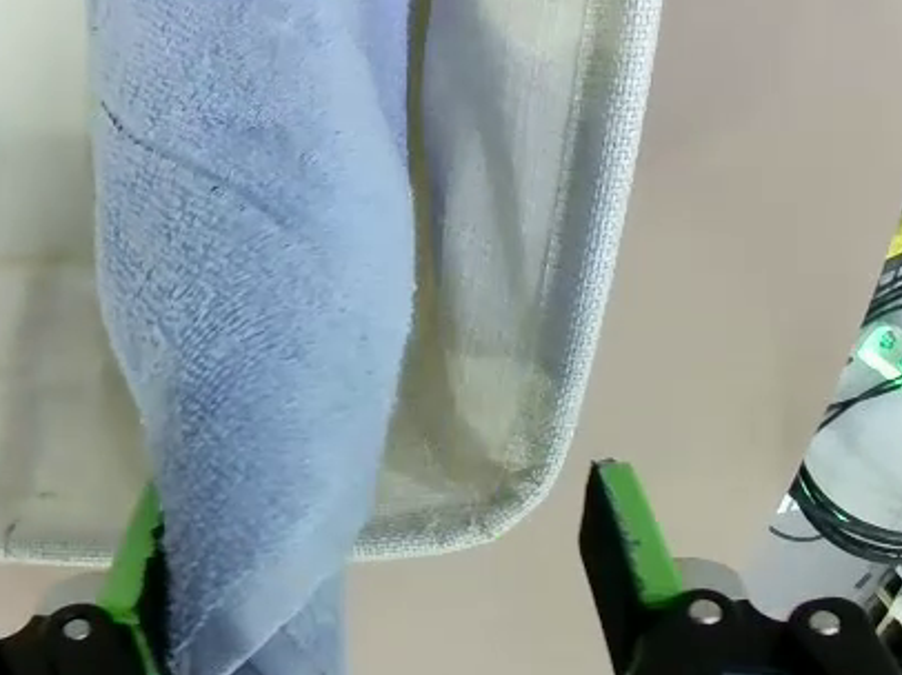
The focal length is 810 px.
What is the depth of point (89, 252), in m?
0.28
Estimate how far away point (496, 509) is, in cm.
19.3
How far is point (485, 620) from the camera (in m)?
0.44
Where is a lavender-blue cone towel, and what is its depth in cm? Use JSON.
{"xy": [247, 185], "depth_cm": 13.5}
